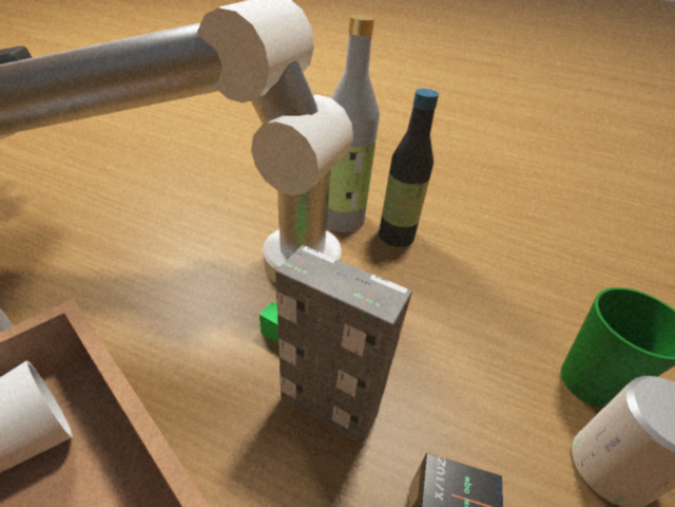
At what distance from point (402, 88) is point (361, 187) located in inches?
28.98

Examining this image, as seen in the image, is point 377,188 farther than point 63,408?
Yes

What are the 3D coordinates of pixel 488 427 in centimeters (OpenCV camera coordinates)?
(15.9, 18.3, 42.0)

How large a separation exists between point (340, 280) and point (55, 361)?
0.337m

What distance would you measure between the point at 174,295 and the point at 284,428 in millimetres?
236

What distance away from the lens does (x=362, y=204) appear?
0.630 meters

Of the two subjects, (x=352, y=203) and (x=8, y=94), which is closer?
(x=8, y=94)

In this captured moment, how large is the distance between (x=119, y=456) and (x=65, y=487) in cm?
4.4

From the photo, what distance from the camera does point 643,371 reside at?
0.383 meters

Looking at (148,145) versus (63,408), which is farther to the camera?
(148,145)

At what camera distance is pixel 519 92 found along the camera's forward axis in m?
1.251

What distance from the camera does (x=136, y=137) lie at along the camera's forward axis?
846 mm

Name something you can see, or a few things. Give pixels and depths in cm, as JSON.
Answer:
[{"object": "can", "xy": [631, 445], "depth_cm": 33.0}, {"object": "bottle", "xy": [364, 130], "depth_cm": 54.1}, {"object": "cup", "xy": [611, 355], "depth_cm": 39.2}]

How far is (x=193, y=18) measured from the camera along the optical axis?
167.2 centimetres

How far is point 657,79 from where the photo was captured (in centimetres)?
147.3

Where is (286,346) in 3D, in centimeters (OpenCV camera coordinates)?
(-4.6, 8.4, 36.0)

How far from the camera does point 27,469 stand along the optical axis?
0.357 metres

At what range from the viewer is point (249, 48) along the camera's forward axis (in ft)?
1.218
